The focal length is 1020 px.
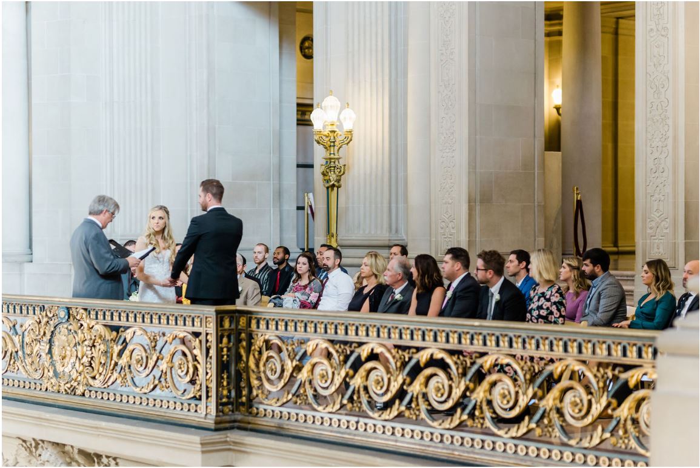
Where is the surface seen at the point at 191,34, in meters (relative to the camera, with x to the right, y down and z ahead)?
(-2.74, -3.47, 17.77)

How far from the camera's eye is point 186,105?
17812mm

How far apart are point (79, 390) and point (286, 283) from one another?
5.34 meters

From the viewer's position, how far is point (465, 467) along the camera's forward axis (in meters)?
6.06

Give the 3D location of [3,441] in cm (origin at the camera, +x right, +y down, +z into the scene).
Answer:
(-299, 179, 884)

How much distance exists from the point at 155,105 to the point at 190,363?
11.5 metres

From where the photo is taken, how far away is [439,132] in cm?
1395

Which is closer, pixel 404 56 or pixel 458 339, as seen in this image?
pixel 458 339

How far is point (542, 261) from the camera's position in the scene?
899cm

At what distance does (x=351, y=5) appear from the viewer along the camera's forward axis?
15.1 metres

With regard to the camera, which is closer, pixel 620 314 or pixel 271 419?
pixel 271 419

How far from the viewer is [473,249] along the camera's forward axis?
13.8m

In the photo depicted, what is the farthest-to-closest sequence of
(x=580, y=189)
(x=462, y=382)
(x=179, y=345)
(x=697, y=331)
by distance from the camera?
1. (x=580, y=189)
2. (x=179, y=345)
3. (x=462, y=382)
4. (x=697, y=331)

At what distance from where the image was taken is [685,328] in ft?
15.3

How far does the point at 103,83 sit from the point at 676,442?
15.9 m

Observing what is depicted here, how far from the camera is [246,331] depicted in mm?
7316

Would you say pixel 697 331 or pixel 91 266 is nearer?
pixel 697 331

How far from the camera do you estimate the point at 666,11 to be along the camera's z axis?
11.3m

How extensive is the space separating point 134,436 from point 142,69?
467 inches

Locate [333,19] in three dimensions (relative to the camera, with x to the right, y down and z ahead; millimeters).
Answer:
(-253, -3199, 15242)

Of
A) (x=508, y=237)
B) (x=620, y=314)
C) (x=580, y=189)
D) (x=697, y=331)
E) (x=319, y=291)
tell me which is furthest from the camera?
(x=580, y=189)

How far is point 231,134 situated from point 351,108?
3.61 m

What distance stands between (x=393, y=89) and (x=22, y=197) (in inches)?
350
